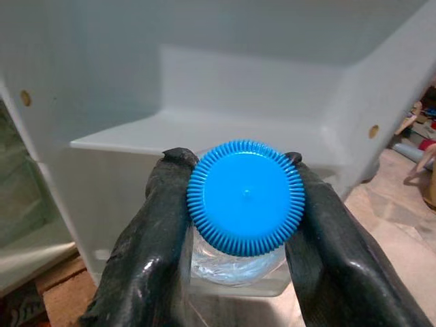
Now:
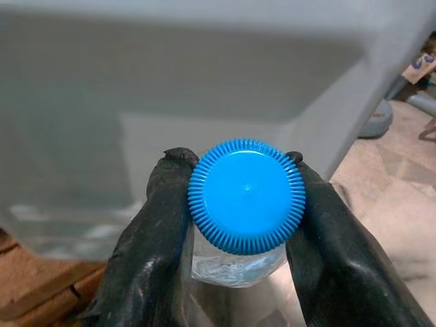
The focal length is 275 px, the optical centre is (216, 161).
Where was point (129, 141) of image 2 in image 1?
hidden
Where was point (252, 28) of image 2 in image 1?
hidden
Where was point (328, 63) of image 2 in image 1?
[319, 176]
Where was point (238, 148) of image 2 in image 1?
moved
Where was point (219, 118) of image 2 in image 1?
hidden
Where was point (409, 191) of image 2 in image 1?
[394, 232]
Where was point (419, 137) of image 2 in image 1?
[404, 182]
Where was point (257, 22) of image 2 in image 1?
hidden
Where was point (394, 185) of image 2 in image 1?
[380, 226]
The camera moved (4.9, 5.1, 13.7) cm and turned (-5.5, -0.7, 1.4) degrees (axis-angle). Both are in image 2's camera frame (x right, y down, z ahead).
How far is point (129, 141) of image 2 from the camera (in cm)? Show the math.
Match in image 1: hidden, so can't triangulate
Estimated depth ≈ 32.7 cm
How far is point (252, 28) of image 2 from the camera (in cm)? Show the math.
Match in image 1: hidden, so can't triangulate
Estimated depth ≈ 16.2 cm
